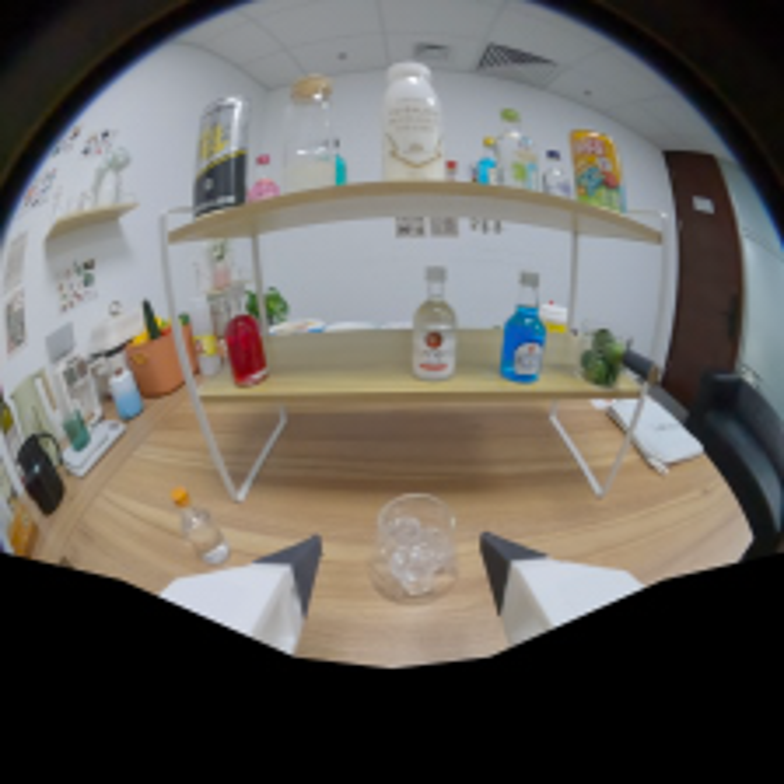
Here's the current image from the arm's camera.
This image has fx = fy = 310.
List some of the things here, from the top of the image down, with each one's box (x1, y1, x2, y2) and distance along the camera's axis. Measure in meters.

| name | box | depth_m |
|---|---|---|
| white bottle | [497, 108, 539, 189] | 0.176 |
| white bottle | [542, 150, 570, 200] | 0.253 |
| two-tier wooden shelf | [161, 182, 665, 500] | 0.321 |
| white bottle | [413, 266, 458, 382] | 0.246 |
| blue liquor bottle | [500, 273, 546, 385] | 0.249 |
| red liquid bottle | [224, 298, 266, 388] | 0.262 |
| white bottle | [189, 298, 220, 378] | 0.704 |
| clear glass cup | [574, 318, 634, 388] | 0.238 |
| orange plant pot | [126, 326, 192, 399] | 0.589 |
| small bottle with orange cap | [172, 486, 231, 564] | 0.230 |
| clear glass cup | [368, 494, 458, 602] | 0.216 |

